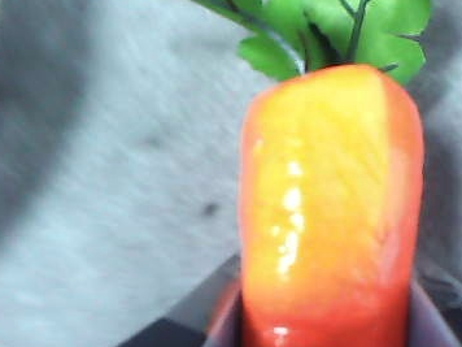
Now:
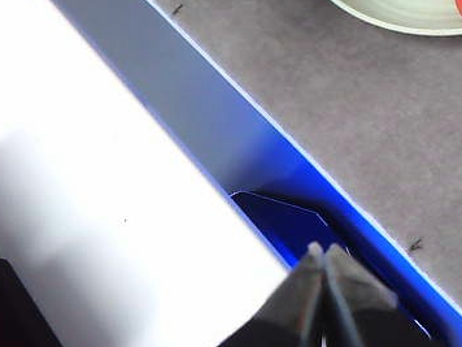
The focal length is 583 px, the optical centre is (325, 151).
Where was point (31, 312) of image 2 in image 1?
out of view
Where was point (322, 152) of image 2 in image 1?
out of view
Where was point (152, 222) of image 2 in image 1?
out of view
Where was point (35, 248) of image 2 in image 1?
out of view
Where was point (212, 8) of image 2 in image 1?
out of view
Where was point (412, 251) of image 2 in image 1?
out of view
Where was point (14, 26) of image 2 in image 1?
out of view
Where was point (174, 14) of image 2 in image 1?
out of view
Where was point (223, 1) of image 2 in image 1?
out of view
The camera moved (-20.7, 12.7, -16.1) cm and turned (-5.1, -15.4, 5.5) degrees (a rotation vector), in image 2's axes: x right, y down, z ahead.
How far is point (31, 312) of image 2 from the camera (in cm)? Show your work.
Match in image 1: out of view, so can't triangulate
Depth: about 36.5 cm
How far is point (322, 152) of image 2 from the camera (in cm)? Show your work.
Match in image 1: out of view, so can't triangulate
Depth: about 33.6 cm
